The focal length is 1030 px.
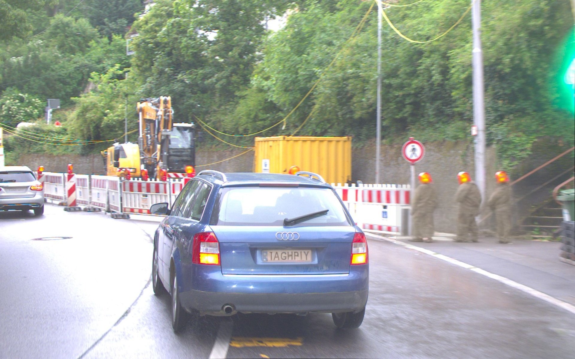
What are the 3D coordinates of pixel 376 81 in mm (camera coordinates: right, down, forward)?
(2644, -2726, 29808)

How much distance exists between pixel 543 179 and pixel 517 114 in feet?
5.28

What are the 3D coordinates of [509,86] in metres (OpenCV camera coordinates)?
(4.83, -1.90, 22.10)

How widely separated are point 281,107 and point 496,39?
734 inches

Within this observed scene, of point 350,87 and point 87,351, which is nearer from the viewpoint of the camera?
point 87,351

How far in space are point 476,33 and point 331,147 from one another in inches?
286

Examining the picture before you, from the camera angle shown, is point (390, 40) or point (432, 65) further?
point (390, 40)

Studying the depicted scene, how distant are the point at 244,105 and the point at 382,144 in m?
13.4

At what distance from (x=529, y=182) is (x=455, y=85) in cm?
494

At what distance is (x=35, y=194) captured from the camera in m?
28.9

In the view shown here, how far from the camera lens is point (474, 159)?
23632 mm

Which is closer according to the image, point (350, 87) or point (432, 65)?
point (432, 65)

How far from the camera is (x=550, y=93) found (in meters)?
21.8

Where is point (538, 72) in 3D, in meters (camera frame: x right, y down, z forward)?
(5.29, -2.14, 21.44)

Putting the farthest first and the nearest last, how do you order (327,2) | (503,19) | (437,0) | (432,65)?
1. (327,2)
2. (437,0)
3. (432,65)
4. (503,19)

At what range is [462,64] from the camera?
23.6 meters

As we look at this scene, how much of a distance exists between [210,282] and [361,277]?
120 cm

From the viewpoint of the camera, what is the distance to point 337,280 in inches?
321

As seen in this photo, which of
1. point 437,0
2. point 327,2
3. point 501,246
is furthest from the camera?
point 327,2

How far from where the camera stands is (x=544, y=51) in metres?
21.5

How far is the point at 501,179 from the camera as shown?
2182 centimetres

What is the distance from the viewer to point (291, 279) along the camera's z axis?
802 centimetres

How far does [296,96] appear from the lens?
3586 centimetres
